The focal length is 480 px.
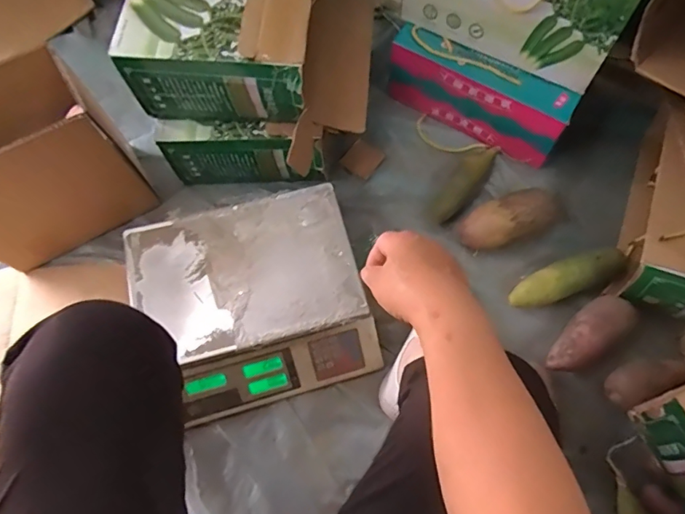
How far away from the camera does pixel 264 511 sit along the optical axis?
0.715 m

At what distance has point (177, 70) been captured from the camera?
70.1 cm

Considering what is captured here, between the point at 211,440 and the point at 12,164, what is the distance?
1.547 feet

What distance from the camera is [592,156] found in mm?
899

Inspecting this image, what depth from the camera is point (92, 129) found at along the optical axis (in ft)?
2.293

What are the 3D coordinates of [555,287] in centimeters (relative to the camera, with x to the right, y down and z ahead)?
(34.8, 5.1, 77.1)

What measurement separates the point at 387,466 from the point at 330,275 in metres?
0.385

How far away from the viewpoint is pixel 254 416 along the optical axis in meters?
0.758

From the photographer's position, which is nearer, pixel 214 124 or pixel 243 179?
pixel 214 124

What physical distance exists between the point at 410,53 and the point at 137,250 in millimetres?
570

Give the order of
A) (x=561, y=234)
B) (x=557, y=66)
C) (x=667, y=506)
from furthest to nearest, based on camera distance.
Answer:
(x=561, y=234) → (x=557, y=66) → (x=667, y=506)

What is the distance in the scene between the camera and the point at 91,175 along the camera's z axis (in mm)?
761

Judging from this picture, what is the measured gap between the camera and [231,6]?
2.335 ft

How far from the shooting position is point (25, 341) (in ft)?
1.310

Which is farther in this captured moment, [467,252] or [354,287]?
[467,252]

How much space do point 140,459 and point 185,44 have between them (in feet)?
1.758

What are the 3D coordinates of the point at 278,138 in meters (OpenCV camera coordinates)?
(-0.102, -0.191, 0.788)

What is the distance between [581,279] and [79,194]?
0.822 metres

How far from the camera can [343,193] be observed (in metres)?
0.902

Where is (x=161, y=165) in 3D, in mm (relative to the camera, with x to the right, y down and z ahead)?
(-342, -174, 944)

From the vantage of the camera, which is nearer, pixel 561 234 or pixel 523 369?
pixel 523 369

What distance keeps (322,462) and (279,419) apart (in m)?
0.093

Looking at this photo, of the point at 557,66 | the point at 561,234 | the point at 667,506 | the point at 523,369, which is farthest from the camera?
the point at 561,234
